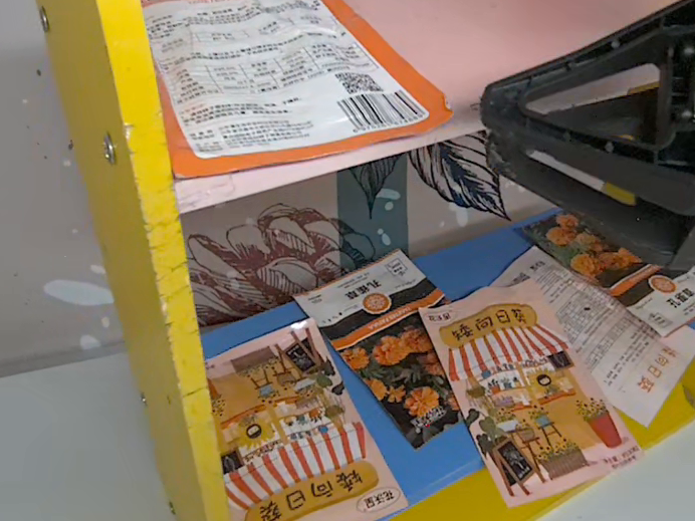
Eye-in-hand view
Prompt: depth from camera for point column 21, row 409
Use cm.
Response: 69 cm

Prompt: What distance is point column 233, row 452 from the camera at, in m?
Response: 0.47 m

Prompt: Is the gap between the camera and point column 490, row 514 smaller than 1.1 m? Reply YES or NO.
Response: YES

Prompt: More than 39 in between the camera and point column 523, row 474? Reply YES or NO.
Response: NO

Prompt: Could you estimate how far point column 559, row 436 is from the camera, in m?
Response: 0.47 m

